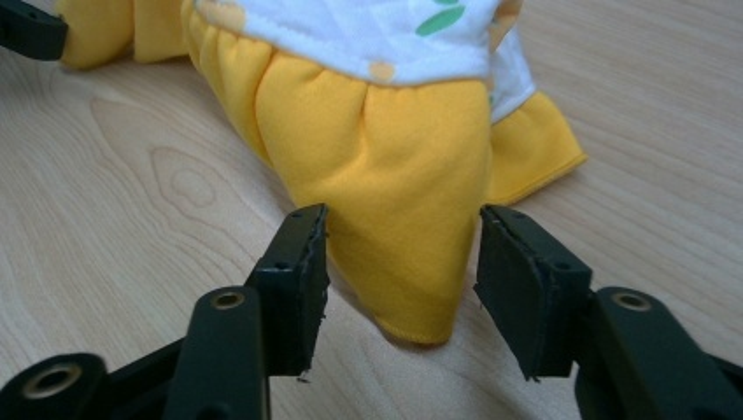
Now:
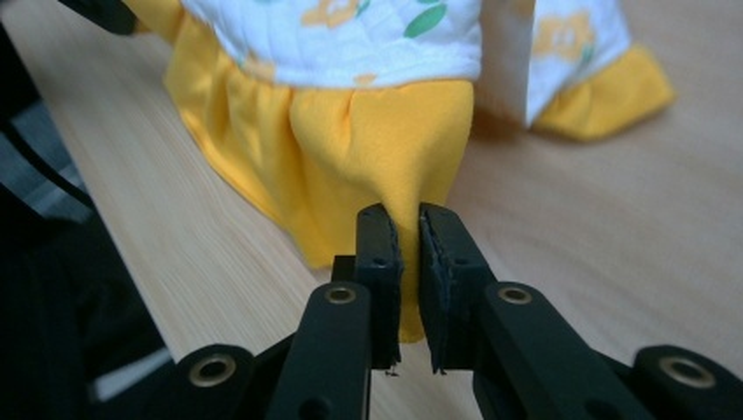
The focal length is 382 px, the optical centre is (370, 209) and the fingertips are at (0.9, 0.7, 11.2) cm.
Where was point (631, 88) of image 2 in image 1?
[536, 143]
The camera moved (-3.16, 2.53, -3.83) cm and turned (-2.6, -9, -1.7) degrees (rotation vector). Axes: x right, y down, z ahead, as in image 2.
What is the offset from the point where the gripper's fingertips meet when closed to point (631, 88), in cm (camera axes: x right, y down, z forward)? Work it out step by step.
Match in image 1: (536, 143)
Lens distortion: small
With the camera's turn undone = (536, 143) rotated by (2.6, 9, 1.7) degrees = (618, 125)
Parallax in y = 125 − 88 = 37 px
Pixels from centre = 125 − 209 = -84 px
Depth = (focal length × move down − pixels from centre × move ahead) ÷ parallax = (382 × 2.53 − (-84) × (-3.83)) ÷ 37 = (966.46 − 321.72) ÷ 37 = 644.74 ÷ 37 = 17.4 cm
Right of the camera = (x − centre x) × depth ÷ focal length = (631 − 370) × 17.4 ÷ 382 = 11.9 cm
Down from the camera = (y − centre y) × depth ÷ focal length = (88 − 209) × 17.4 ÷ 382 = -5.5 cm
Offset = (right, down, depth) − fingertips = (11.9, -5.5, 17.4) − (0.9, 0.7, 11.2) = (11.0, -6.2, 6.2) cm
Would closing now pinch that exact spot? no
